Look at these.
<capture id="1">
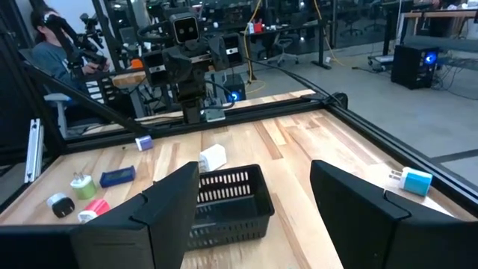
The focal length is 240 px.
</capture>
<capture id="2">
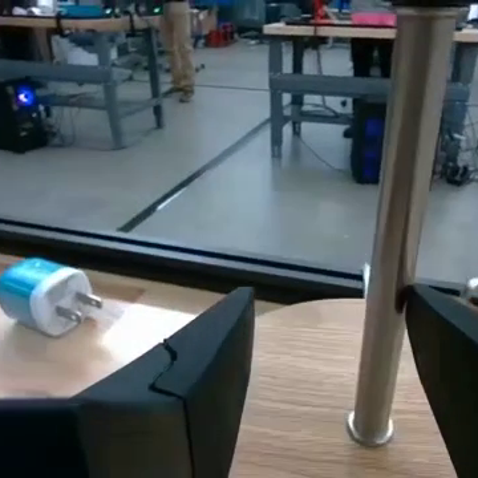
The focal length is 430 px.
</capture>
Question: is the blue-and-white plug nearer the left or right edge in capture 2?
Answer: left

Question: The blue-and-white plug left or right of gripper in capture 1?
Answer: right

